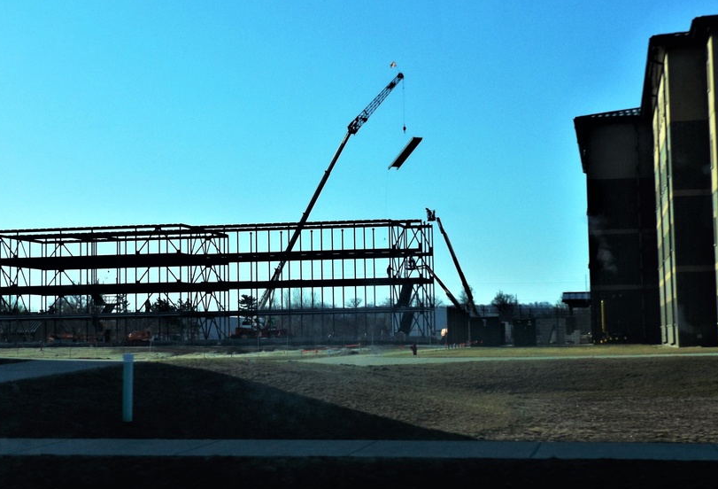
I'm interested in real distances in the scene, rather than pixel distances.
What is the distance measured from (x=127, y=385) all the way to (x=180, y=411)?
1.29 m

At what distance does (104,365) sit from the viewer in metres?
20.9

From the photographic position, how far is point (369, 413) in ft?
50.6

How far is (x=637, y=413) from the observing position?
1641 centimetres

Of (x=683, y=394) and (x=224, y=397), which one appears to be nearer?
(x=224, y=397)

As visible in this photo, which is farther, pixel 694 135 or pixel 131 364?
pixel 694 135

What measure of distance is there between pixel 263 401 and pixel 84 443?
4615mm

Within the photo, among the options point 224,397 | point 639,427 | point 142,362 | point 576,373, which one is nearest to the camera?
point 639,427

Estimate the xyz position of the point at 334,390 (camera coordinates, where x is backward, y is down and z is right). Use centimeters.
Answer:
(-1792, 295, -50)

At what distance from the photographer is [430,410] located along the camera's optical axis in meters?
16.1

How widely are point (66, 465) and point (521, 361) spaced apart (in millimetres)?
20864

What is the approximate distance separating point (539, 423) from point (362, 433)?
3.35 metres

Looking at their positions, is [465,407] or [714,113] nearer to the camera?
[465,407]

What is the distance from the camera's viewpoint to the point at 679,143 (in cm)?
4861

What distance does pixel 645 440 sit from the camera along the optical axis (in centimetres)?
1204

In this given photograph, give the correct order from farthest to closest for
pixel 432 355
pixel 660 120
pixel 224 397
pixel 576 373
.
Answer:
pixel 660 120
pixel 432 355
pixel 576 373
pixel 224 397

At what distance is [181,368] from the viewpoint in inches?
764

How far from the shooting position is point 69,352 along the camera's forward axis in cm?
4574

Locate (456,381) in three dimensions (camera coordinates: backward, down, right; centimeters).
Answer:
(-2429, 374, 266)

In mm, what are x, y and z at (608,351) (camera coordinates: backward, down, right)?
(-42254, 5062, 11833)

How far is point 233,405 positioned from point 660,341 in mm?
52941

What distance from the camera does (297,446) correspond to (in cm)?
1139

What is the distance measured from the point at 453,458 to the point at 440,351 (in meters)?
38.3
